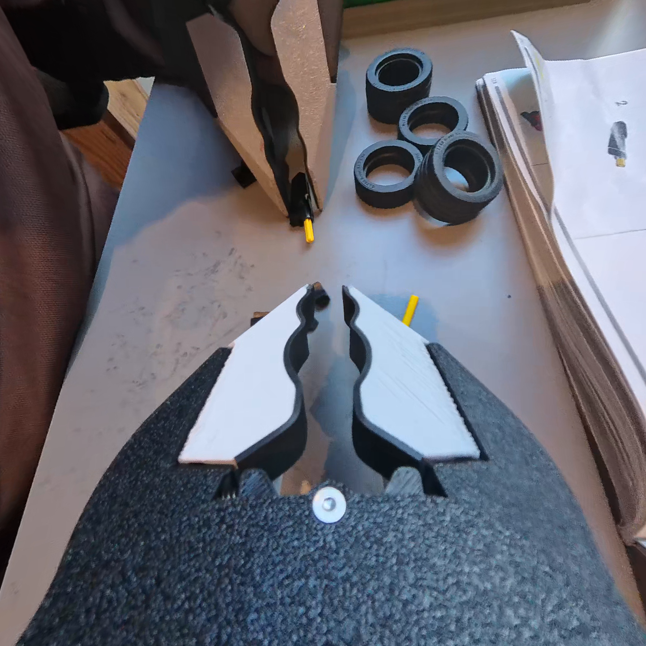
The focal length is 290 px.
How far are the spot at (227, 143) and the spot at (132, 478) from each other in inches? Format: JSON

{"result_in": 9.6}

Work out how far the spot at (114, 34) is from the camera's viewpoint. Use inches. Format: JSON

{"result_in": 10.4}

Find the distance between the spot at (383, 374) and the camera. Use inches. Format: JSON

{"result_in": 3.3}

